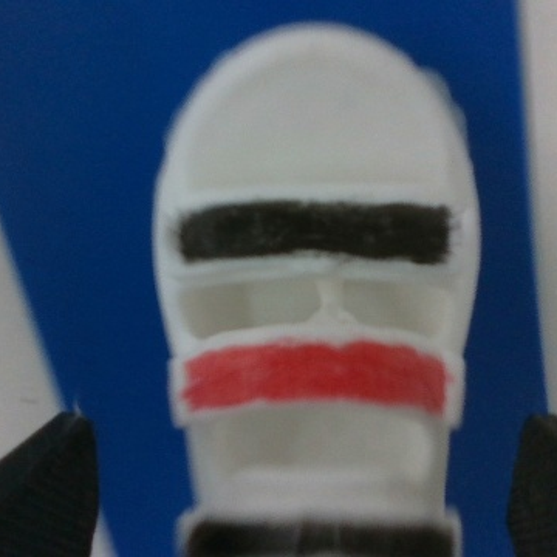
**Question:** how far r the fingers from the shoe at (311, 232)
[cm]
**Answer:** 3.9

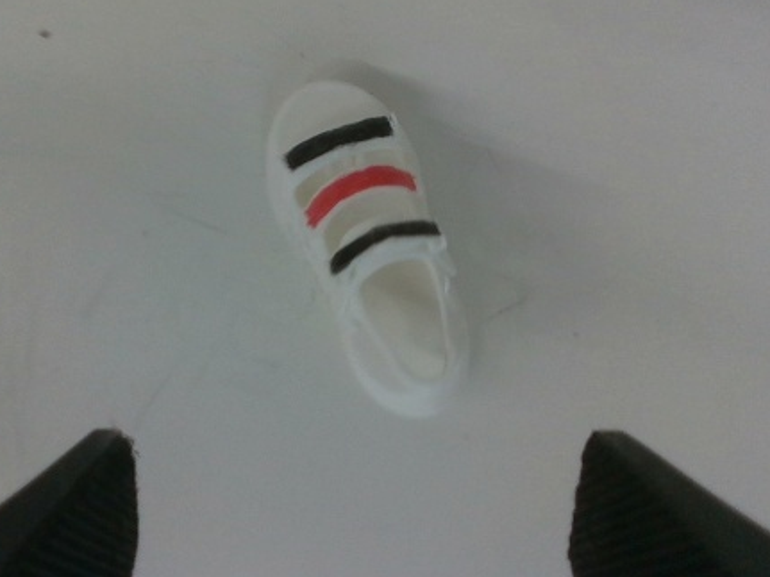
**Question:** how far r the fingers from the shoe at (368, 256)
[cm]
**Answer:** 15.7

